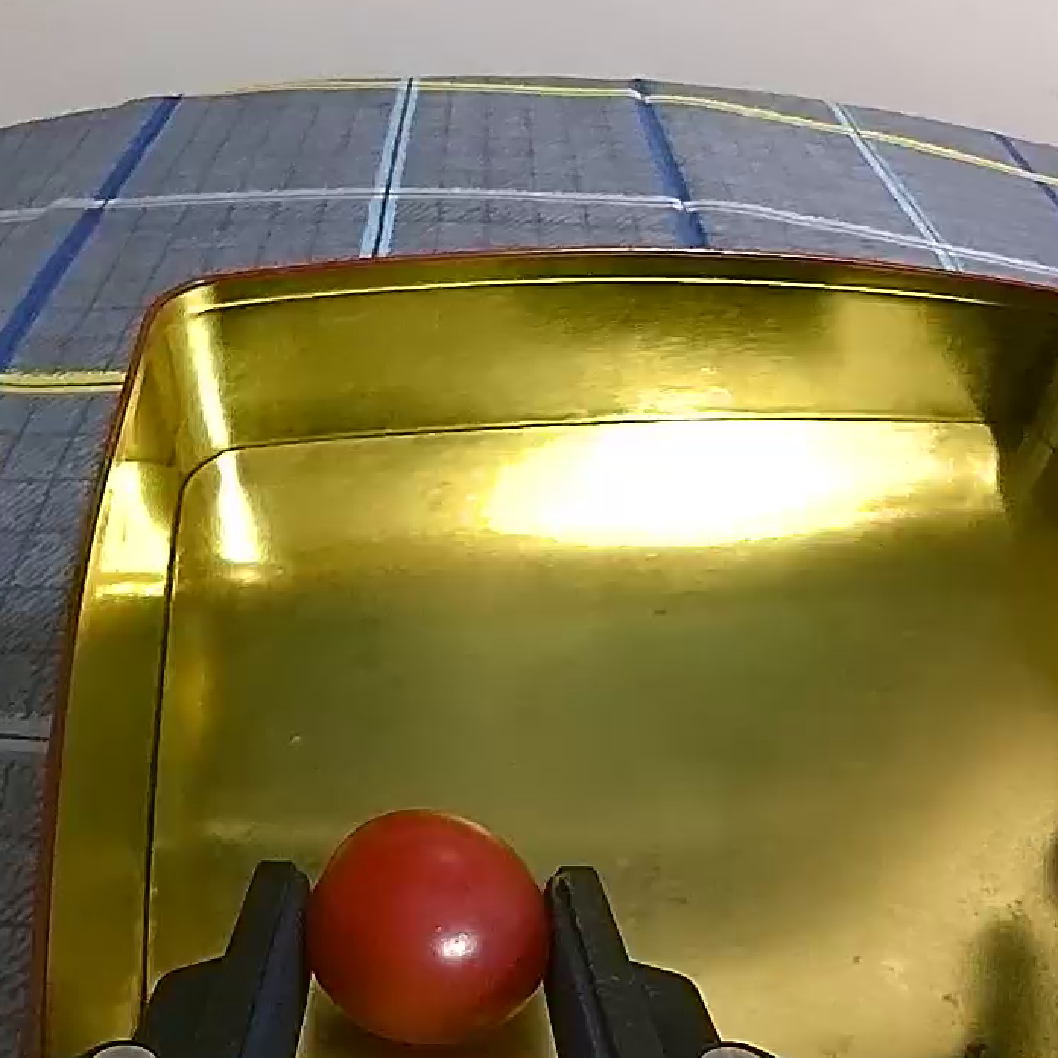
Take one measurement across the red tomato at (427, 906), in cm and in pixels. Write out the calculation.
Physical span ≈ 2.9 cm
Endpoints: (427, 812), (427, 1045)
Span in pixels = 1045 - 812 = 233 px
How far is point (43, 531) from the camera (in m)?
0.20
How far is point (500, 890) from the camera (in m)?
0.11
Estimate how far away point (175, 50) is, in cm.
45.0
